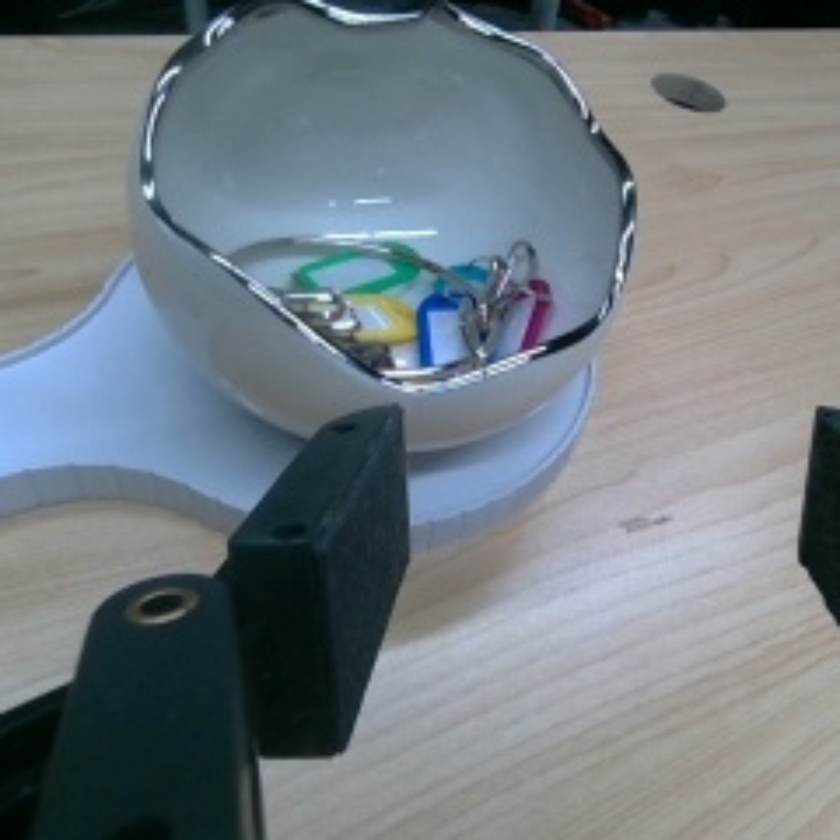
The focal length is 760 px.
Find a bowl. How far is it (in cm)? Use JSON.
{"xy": [383, 208], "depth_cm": 26.6}
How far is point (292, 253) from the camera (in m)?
0.257
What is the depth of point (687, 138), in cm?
44.0
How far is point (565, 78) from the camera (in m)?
0.230
